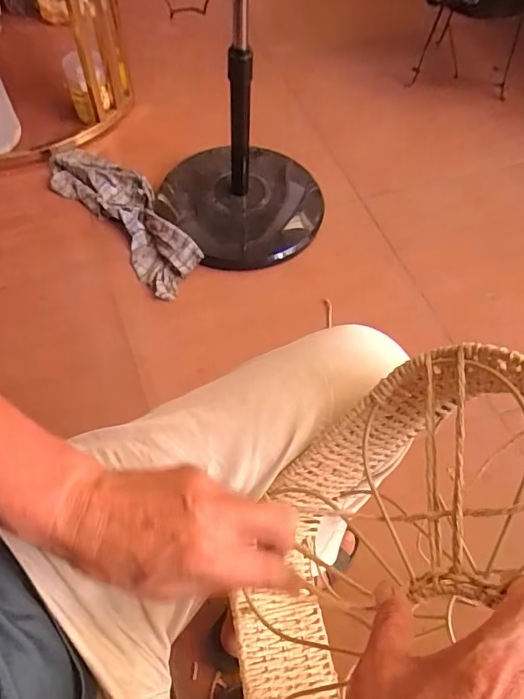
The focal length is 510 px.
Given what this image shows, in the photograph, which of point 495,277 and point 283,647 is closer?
point 283,647

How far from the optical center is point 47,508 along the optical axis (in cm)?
28.4

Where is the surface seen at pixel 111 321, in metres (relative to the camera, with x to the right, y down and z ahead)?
(-0.296, -0.044, 1.021)

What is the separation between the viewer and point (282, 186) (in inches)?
47.66

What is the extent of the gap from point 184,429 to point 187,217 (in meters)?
0.872

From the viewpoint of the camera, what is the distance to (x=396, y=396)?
1.183ft

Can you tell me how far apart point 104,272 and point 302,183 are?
0.535 metres

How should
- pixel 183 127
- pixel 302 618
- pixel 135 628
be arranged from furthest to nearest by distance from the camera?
1. pixel 183 127
2. pixel 302 618
3. pixel 135 628

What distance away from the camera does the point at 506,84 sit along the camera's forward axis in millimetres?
1500

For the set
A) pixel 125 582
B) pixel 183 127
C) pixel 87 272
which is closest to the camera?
pixel 125 582

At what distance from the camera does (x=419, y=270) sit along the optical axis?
4.154ft

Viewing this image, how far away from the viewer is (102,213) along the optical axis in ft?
3.790

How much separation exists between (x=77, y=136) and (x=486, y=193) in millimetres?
976

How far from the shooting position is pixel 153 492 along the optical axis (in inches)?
11.40

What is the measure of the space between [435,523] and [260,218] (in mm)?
960

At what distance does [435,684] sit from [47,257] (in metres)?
1.097

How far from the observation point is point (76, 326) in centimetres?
102.2

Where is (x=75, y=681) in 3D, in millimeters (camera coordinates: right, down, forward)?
(-122, 216, 296)

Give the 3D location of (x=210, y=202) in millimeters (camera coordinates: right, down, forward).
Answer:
(-110, -297, 1148)

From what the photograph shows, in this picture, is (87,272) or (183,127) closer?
(87,272)

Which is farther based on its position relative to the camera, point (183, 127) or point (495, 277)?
point (183, 127)

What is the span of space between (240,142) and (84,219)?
1.220 ft

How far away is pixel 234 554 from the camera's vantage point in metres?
0.274
